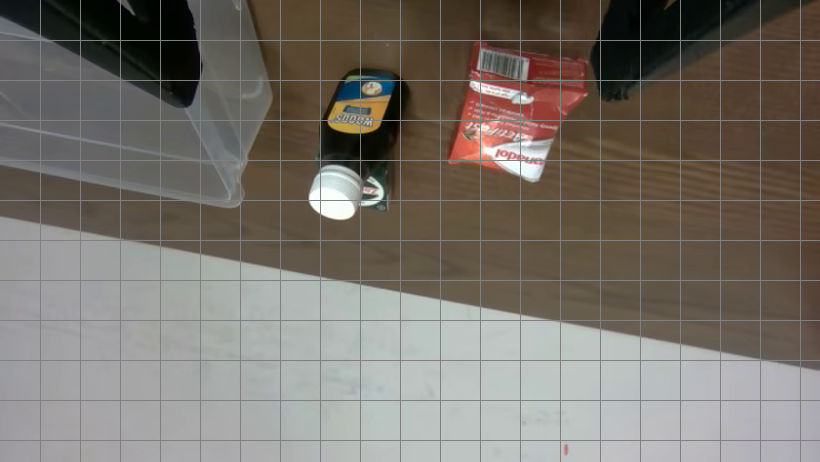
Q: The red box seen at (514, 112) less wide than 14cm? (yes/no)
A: Yes
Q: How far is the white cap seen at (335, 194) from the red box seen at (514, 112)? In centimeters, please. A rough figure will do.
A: It comes to 12cm.
